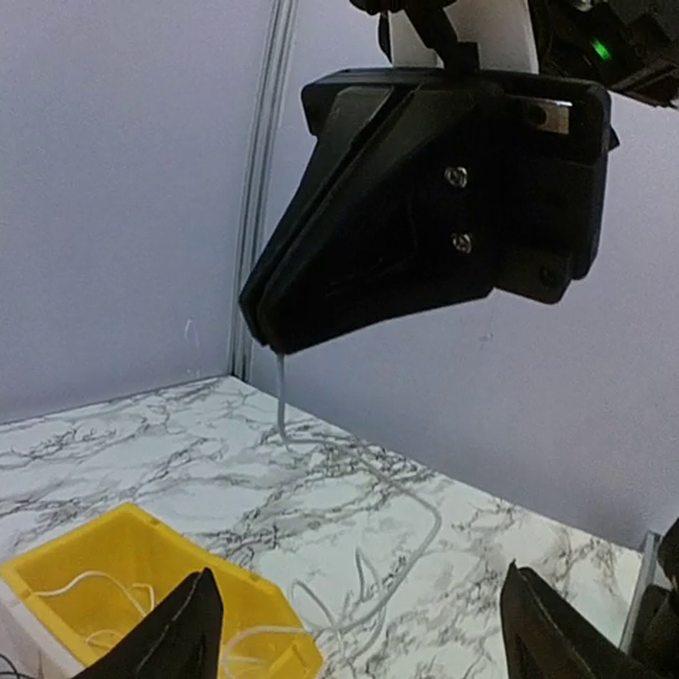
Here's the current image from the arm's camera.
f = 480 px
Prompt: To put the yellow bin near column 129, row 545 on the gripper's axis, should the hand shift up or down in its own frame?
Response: It's down in the gripper's frame.

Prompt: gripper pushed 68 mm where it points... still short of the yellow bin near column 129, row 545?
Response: Yes.

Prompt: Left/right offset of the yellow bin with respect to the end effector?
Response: About 174 mm left.

